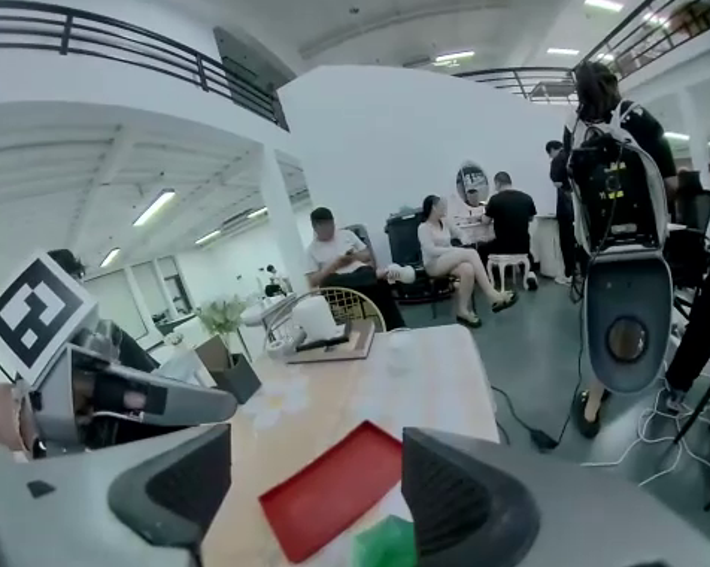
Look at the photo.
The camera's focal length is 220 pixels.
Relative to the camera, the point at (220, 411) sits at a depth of 0.135 metres.
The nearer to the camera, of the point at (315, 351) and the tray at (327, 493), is the tray at (327, 493).
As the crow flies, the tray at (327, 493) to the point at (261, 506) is 0.088 metres.
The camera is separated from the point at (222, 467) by 0.060 metres.
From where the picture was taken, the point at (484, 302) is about 2.246 metres away.
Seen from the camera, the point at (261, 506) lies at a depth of 0.185 metres.
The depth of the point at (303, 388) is 0.453 metres.
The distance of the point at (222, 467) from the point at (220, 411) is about 0.095 metres.
